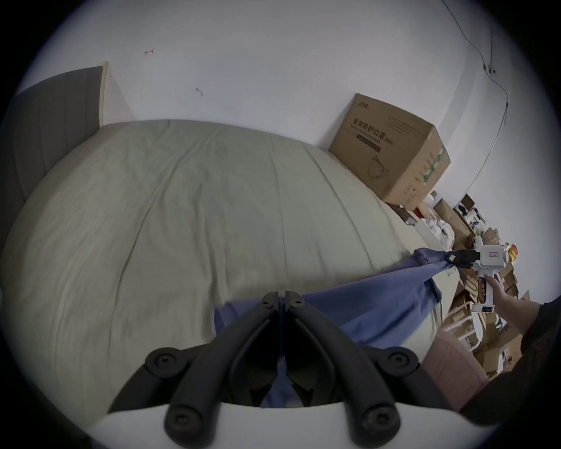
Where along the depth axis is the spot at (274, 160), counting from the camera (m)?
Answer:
Depth: 0.573 meters.
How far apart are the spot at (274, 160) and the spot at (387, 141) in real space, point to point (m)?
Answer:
Around 0.645 meters, point to point.
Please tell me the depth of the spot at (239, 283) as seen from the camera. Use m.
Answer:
Estimated at 0.220 meters.
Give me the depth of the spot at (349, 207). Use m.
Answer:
Maybe 0.512 meters.
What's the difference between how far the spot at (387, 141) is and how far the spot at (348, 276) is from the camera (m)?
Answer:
By about 0.398 meters.
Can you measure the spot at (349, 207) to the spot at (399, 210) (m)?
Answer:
roughly 0.531 meters
